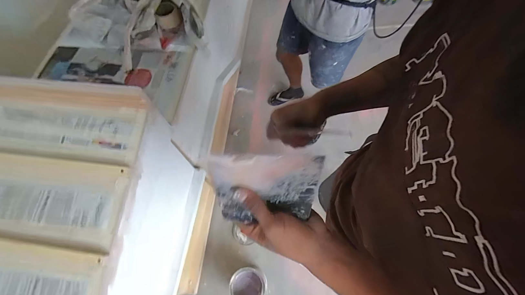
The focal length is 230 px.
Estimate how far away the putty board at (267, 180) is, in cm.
30.9
